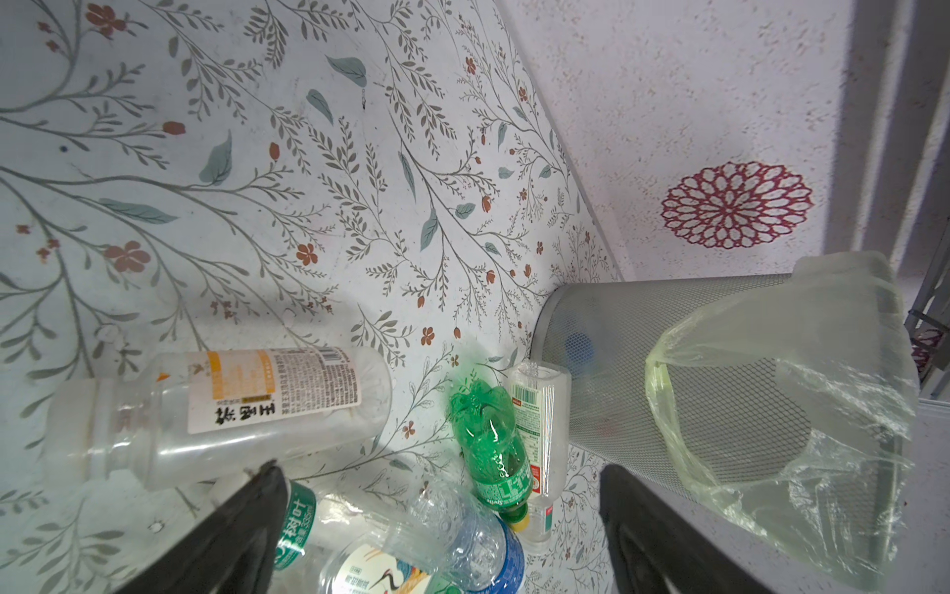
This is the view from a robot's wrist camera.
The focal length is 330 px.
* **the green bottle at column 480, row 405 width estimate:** 2.2 inches
